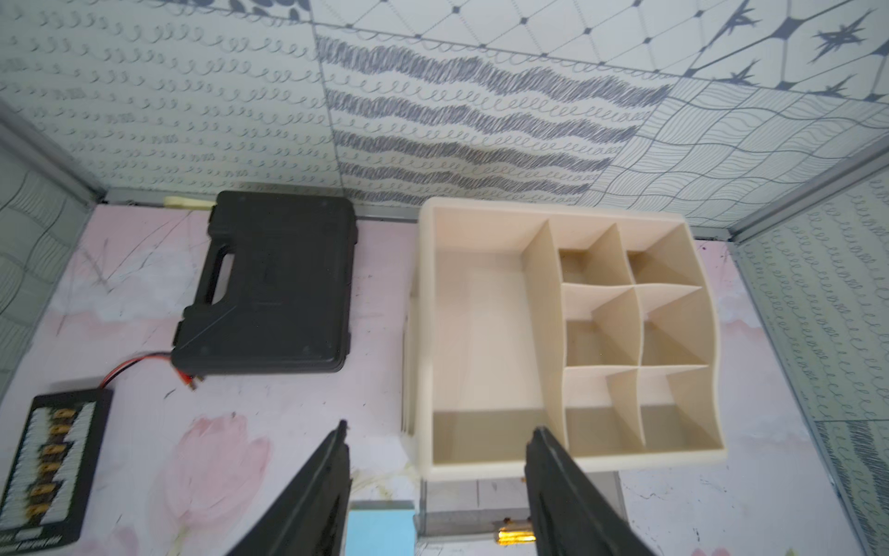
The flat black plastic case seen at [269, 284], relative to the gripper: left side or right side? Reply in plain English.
Measured against the claw, the flat black plastic case seen at [269, 284] lies left.
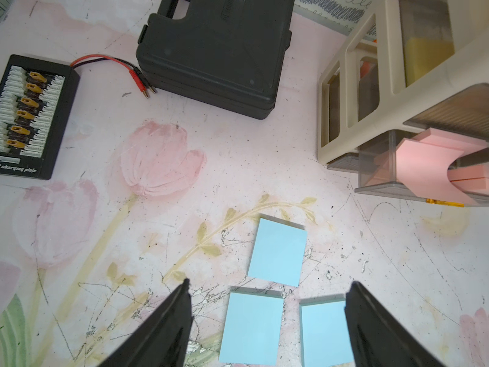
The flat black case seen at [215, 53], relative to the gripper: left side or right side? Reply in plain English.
Measured against the claw, the flat black case lies left.
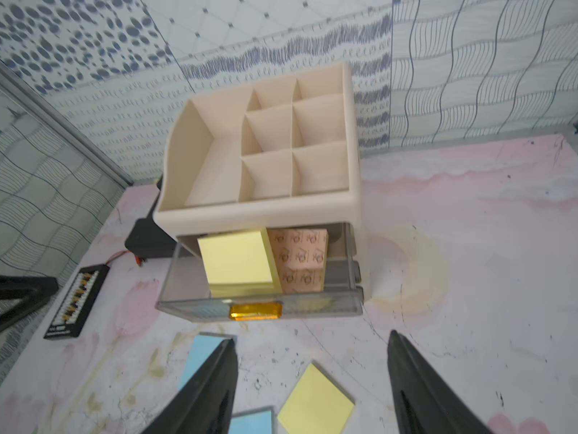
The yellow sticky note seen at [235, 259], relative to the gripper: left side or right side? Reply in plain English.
Measured against the claw, the yellow sticky note seen at [235, 259] lies left.
